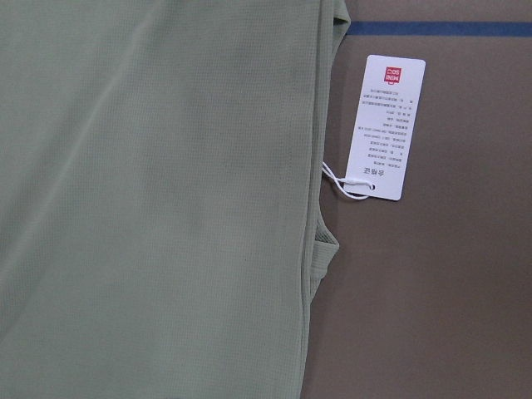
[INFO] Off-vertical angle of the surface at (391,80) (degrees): 89
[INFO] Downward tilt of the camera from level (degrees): 80
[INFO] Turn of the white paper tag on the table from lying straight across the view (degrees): 80
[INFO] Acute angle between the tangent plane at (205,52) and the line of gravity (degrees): 89
